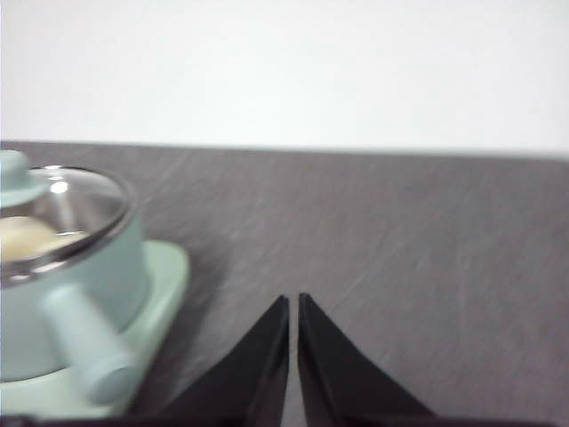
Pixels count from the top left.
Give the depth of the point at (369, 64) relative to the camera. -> 66.1 centimeters, roughly.
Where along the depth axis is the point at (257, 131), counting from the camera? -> Maybe 73.8 centimeters.
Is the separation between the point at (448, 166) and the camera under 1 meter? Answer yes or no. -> yes
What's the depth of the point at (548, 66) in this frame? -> Estimated at 63.2 centimeters.
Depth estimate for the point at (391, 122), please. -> Depth: 70.3 centimeters.
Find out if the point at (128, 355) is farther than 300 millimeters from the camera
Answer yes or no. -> no
